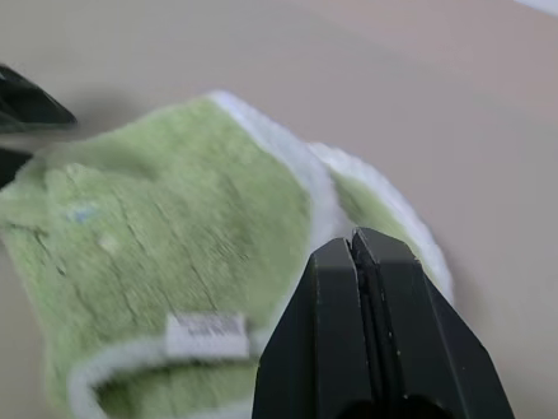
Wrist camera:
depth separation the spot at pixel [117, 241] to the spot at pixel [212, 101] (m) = 0.065
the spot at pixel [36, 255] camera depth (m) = 0.185
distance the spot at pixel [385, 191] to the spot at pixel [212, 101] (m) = 0.091
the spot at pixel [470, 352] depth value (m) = 0.063
